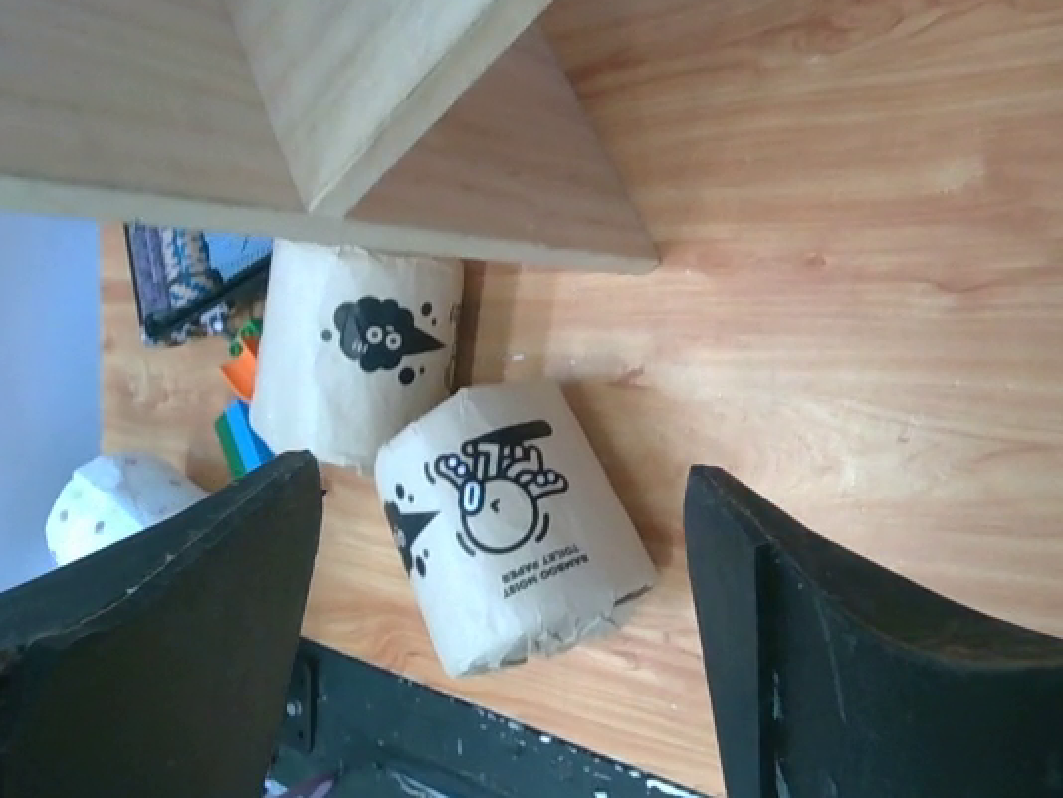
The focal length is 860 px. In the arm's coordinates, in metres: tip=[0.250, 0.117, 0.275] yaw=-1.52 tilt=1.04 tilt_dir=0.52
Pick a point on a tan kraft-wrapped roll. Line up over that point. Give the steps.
Tan kraft-wrapped roll: at (526, 564)
Going straight down, the gripper lands at: (911, 412)
Gap right in the image ~ -0.137 m
Gap up in the image ~ -0.066 m
Image right, in the arm's axes = (cos(yaw), sin(yaw)) = (cos(-1.52), sin(-1.52)) = (0.051, -0.999)
Image up, in the arm's axes = (-sin(yaw), cos(yaw)) = (0.999, 0.051)
Move = gap right * image right + gap up * image up = -0.137 * (0.051, -0.999) + (-0.066) * (0.999, 0.051) = (-0.073, 0.133) m
Goal = tip + move = (0.250, 0.117) + (-0.073, 0.133) = (0.177, 0.250) m
Distance to move = sqrt((-0.073)**2 + 0.133**2) = 0.152 m
Already lined up (within 0.02 m)? 0.152 >= 0.02, so no
